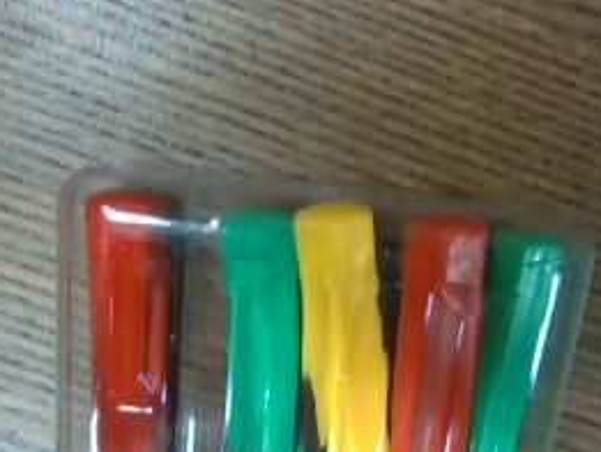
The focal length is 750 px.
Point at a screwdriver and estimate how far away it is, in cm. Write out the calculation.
Pixel: (344, 356)
Endpoints: (316, 418), (385, 415)
Span in pixels = √((385 - 316)² + (418 - 415)²) = 69 px
Real span ≈ 1.0 cm
Depth = focal length · real span / span in pixels = 750 · 1.0 / 69 = 10.9 cm
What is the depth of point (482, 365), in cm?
10.7
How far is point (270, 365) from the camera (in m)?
0.11
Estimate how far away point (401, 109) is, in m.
0.11
